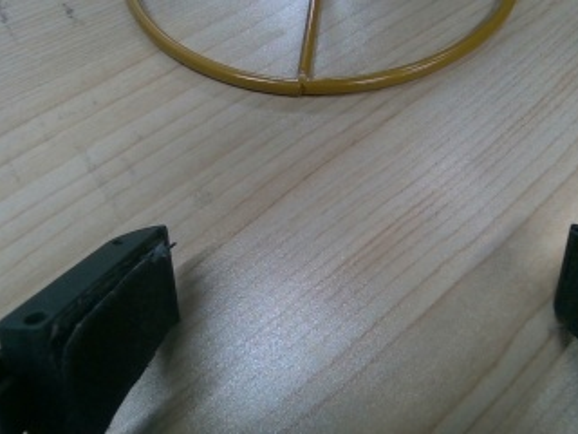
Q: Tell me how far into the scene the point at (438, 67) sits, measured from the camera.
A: 13.0 cm
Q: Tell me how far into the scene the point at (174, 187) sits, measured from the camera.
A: 12.0 cm
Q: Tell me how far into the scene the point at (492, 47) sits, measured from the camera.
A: 13.4 cm
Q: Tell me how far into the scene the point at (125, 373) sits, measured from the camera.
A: 7.2 cm
